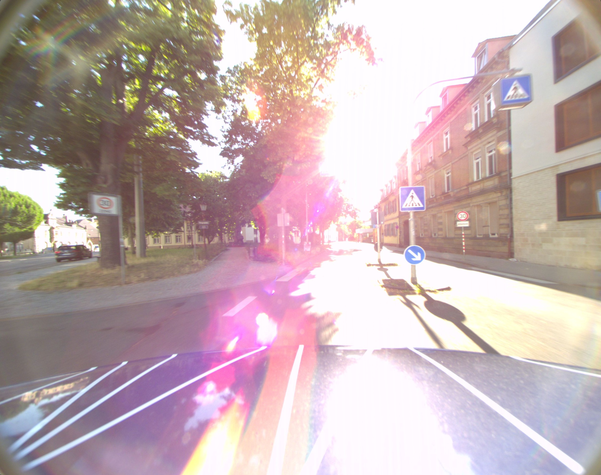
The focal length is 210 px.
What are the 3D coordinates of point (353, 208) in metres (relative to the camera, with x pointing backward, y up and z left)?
(-40.68, 5.99, -9.94)

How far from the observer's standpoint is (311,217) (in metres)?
26.2

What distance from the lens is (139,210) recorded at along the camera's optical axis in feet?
48.6

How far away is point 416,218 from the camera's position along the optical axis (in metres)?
23.8

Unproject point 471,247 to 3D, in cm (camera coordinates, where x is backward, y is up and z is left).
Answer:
(-1479, -54, -1191)

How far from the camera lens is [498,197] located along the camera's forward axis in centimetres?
1231

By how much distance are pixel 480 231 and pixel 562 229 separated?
17.2 feet

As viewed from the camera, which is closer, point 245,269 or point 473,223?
point 245,269

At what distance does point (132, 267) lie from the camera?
384 inches

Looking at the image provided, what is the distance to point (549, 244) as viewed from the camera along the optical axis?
9642mm

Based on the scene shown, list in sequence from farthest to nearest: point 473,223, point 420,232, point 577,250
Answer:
point 420,232, point 473,223, point 577,250

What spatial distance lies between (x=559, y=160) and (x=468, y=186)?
5.74 m

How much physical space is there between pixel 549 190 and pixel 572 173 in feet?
3.10

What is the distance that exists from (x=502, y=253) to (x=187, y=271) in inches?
668

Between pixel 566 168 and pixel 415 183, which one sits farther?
pixel 415 183

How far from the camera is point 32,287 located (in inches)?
275

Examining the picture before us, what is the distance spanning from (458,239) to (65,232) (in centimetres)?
11352

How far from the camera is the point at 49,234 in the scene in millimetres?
68132

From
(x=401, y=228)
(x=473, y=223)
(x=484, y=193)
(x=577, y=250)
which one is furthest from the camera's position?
(x=401, y=228)

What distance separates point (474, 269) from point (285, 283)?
939 centimetres

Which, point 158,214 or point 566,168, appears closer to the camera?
point 566,168

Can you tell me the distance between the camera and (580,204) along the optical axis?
8.65m

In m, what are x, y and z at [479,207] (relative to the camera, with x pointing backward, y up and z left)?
(-14.24, 2.19, -12.01)
